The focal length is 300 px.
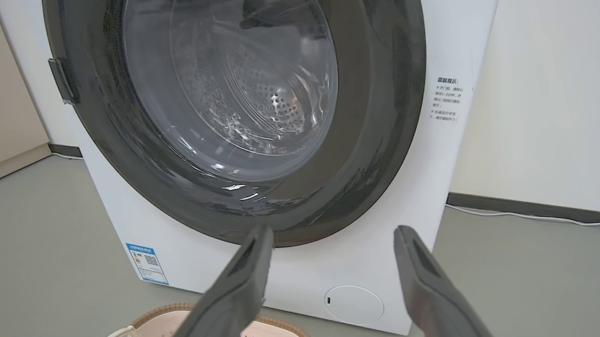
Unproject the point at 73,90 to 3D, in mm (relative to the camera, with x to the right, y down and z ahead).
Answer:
(-319, -108, 466)

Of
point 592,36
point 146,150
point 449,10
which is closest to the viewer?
point 449,10

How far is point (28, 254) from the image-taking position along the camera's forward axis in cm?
87.2

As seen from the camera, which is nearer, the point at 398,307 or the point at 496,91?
the point at 398,307

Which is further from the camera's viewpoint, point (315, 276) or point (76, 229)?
point (76, 229)

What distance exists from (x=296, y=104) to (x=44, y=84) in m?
1.443

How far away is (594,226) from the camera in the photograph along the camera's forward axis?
2.947ft

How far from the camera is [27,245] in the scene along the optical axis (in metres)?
0.910

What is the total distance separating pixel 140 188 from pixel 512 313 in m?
0.811

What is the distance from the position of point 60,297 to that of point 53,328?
96mm

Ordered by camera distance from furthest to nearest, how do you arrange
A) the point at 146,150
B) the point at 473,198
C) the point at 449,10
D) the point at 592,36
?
the point at 473,198 > the point at 592,36 > the point at 146,150 > the point at 449,10

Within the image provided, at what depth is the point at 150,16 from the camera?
43.3 cm

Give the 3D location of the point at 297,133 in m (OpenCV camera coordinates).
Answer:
(-0.003, -0.050, 0.460)

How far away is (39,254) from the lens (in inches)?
34.23

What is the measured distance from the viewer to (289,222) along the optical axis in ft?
1.467

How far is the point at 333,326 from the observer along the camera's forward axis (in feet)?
1.971

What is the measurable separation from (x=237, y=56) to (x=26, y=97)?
147.7 cm

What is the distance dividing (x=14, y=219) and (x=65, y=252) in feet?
1.106

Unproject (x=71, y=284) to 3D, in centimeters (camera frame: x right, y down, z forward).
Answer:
(-56.5, 28.8, 75.5)

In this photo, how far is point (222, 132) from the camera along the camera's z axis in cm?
50.2

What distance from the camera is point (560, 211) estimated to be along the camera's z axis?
36.56 inches

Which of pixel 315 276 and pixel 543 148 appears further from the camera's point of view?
pixel 543 148

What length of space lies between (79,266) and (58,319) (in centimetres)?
18.0
